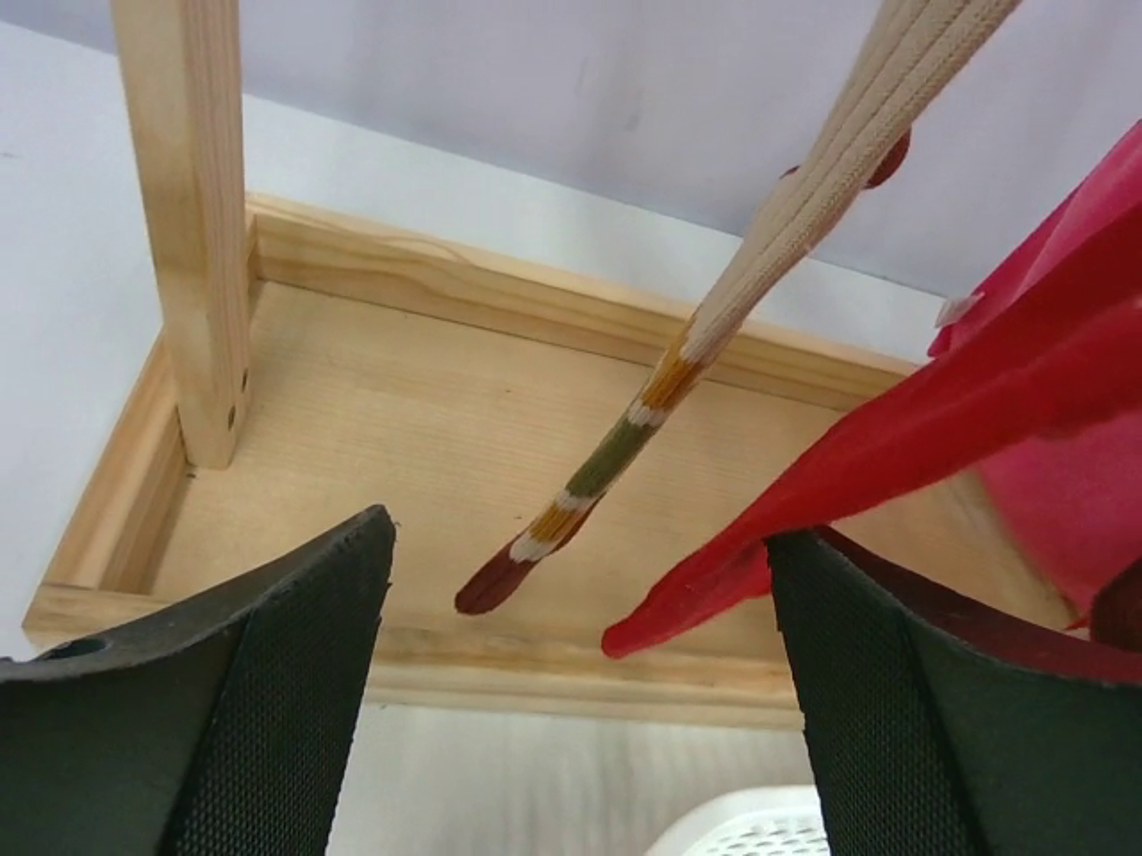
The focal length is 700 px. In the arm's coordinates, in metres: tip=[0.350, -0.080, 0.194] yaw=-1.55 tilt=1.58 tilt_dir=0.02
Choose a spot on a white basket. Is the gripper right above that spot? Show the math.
White basket: pixel (762, 821)
Going straight down, the gripper lands at: (424, 751)
Offset right in the picture: about 0.104 m
Offset up in the picture: about -0.033 m
Picture right, in the arm's axes = (cos(yaw), sin(yaw)) = (cos(-1.55), sin(-1.55)) = (0.021, -1.000)
Picture up, in the arm's axes = (-sin(yaw), cos(yaw)) = (1.000, 0.021)
Move = offset right * picture right + offset up * picture up = 0.104 * (0.021, -1.000) + (-0.033) * (1.000, 0.021) = (-0.031, -0.105) m
Goal = tip + move = (0.350, -0.080) + (-0.031, -0.105) = (0.319, -0.185) m
Length of the move = sqrt((-0.031)^2 + (-0.105)^2) = 0.109 m
Lined up (within 0.02 m)? 0.109 >= 0.02, so no
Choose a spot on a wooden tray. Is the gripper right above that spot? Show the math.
Wooden tray: pixel (343, 364)
Going straight down, the gripper lands at: (424, 751)
Offset right in the picture: about -0.071 m
Offset up in the picture: about 0.185 m
Picture right, in the arm's axes = (cos(yaw), sin(yaw)) = (cos(-1.55), sin(-1.55)) = (0.021, -1.000)
Picture up, in the arm's axes = (-sin(yaw), cos(yaw)) = (1.000, 0.021)
Move = offset right * picture right + offset up * picture up = -0.071 * (0.021, -1.000) + 0.185 * (1.000, 0.021) = (0.184, 0.075) m
Goal = tip + move = (0.350, -0.080) + (0.184, 0.075) = (0.534, -0.005) m
Length of the move = sqrt(0.184^2 + 0.075^2) = 0.199 m
Lined up (within 0.02 m)? 0.199 >= 0.02, so no
